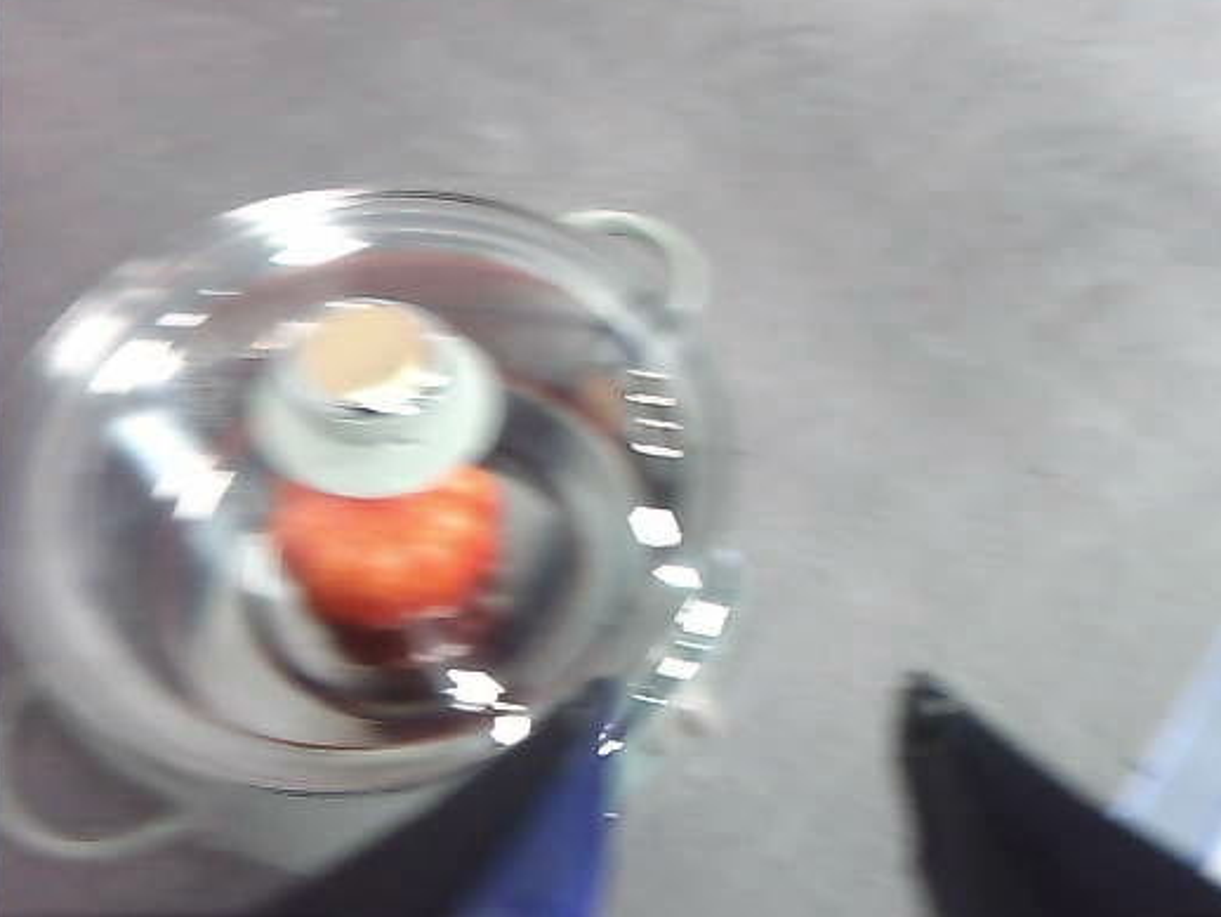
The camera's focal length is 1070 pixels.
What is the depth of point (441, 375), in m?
0.338
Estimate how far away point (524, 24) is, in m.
0.696
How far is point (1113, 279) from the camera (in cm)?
65.4
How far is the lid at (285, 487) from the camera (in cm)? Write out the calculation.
True size ≈ 23.4 cm
Opposite edges: (10, 476), (714, 505)
Size in the image = √((714 − 10)² + (505 − 476)²) = 705 px
Distance from the camera = focal length × true size ÷ size in the image = 1070 × 23.4 ÷ 705 = 35.5 cm
